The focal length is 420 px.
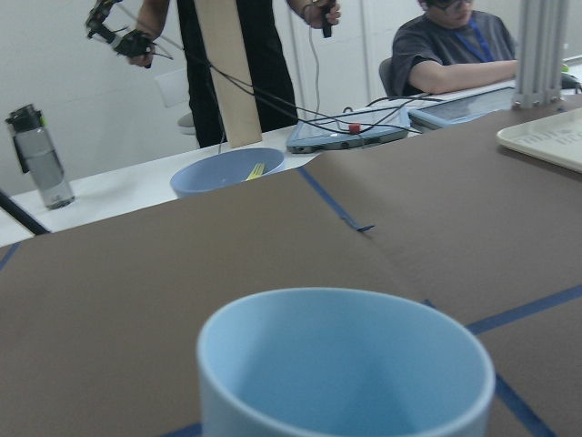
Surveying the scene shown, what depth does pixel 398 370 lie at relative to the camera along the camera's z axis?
0.158 m

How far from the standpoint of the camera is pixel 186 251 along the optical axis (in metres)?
0.456

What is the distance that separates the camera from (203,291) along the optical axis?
1.250 ft

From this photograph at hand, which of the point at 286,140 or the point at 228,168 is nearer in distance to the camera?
the point at 228,168

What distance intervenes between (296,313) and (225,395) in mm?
65

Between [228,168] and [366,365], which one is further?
[228,168]

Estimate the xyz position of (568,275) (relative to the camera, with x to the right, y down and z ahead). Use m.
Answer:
(0.203, 0.040, 0.309)

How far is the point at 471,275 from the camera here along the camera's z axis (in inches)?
12.98

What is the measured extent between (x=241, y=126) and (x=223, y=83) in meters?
0.121

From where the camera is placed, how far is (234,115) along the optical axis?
1.149 m

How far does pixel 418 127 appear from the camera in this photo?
1.011 metres

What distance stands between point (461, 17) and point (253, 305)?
4.985 ft

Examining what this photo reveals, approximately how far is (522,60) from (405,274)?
0.479m

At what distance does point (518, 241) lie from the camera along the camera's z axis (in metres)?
0.359

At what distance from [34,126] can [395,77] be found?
3.536 feet

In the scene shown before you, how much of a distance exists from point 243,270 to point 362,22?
2334 millimetres

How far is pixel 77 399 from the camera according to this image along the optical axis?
0.290m

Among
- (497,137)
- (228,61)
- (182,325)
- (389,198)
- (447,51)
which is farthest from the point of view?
(447,51)

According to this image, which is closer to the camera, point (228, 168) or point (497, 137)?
point (497, 137)

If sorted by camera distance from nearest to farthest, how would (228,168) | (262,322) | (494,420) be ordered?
(262,322) → (494,420) → (228,168)

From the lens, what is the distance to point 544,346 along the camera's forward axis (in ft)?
0.840

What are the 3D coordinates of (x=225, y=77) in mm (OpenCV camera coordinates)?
(-171, -373, 1103)

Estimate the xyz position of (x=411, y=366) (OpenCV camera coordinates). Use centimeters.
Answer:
(4.4, 5.3, 15.5)
